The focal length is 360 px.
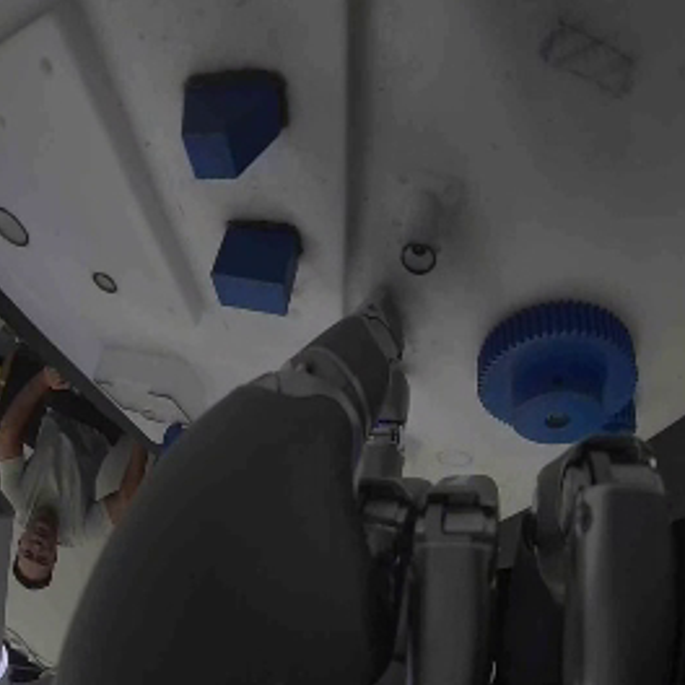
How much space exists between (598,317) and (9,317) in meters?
0.362

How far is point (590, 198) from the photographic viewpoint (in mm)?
79

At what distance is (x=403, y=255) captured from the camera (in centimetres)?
9.0

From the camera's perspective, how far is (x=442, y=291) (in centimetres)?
11.8

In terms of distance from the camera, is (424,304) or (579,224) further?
(424,304)

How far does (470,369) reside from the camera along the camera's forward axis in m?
0.144

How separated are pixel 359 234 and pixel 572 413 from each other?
8.8 cm

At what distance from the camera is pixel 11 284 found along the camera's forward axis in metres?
0.153

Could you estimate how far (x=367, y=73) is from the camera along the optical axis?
0.248ft

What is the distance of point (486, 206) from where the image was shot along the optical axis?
9.2cm

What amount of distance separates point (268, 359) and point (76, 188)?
105 mm

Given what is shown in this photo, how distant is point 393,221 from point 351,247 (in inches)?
0.65

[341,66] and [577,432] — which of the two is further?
[577,432]

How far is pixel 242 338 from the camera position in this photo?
149mm

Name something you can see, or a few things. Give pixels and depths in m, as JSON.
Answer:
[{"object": "blue gear", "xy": [559, 367], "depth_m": 0.107}]

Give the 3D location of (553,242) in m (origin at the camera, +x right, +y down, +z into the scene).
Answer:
(0.060, -0.025, 0.092)

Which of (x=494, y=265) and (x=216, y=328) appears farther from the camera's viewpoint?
(x=216, y=328)

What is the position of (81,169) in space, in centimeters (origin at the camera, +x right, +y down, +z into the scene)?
(-8.1, -5.0, 9.3)
